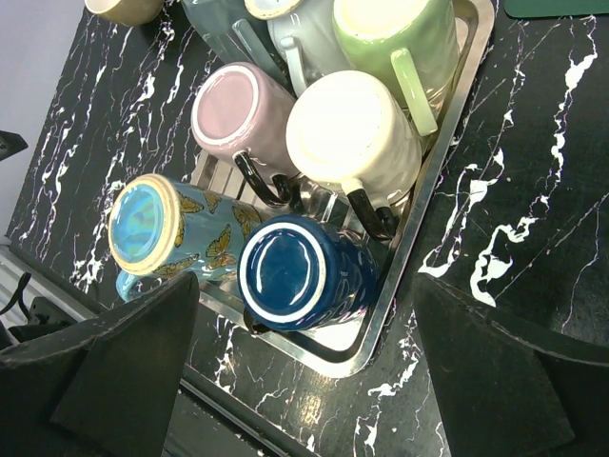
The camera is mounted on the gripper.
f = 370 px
If paint floods the photo upward from the bottom, does the glossy dark blue ceramic mug at pixel 305,271 stay clear of it longer than the cream mug at pixel 352,140?
No.
If columns are counted from the image's right edge, is the lilac mug at pixel 242,109's column number minus the cream mug at pixel 352,140's positive or negative?
Positive.
Suppose the cream mug at pixel 352,140 is moved to where the lilac mug at pixel 242,109 now sits. Which way does it go in the image, left or right?
Left.
